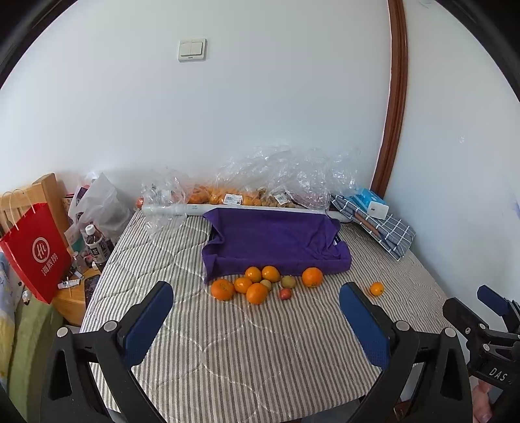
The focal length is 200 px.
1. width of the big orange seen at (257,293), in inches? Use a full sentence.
The physical width of the big orange seen at (257,293) comes out to 1.4 in.
